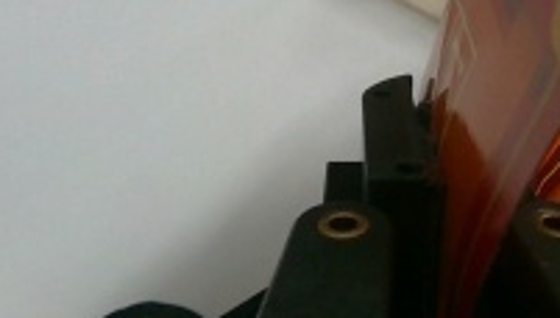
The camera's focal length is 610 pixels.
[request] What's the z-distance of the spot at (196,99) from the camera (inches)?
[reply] Roughly 12.9 inches.
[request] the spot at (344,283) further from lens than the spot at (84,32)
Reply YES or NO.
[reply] NO.
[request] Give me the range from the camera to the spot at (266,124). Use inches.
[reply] Roughly 12.6 inches.
